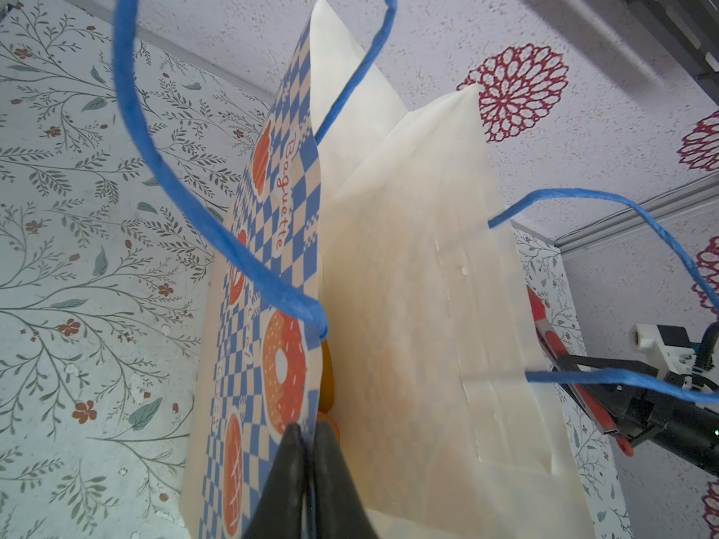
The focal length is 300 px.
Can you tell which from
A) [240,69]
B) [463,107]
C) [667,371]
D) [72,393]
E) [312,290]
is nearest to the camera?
[312,290]

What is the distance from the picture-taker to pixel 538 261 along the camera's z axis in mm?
779

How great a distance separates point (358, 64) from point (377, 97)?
37 mm

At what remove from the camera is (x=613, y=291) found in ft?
2.632

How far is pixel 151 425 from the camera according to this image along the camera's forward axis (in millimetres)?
265

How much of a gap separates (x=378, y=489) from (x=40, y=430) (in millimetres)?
288

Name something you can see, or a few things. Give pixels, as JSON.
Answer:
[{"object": "paper bag", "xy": [409, 326]}]

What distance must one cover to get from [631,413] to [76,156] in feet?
2.272

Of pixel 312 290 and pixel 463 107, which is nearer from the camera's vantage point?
pixel 312 290

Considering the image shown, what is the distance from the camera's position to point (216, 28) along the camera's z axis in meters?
0.430

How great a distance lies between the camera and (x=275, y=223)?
0.460 ft

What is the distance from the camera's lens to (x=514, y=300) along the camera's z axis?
0.558 ft

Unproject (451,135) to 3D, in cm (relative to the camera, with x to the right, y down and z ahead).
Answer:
(5.9, -8.4, 21.3)

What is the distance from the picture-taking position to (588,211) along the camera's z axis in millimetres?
799

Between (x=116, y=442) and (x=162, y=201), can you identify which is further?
(x=162, y=201)

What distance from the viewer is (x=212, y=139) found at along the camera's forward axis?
403 mm

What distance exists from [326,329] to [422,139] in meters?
0.177

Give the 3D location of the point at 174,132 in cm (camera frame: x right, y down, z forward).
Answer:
(-25.3, -17.5, 37.5)
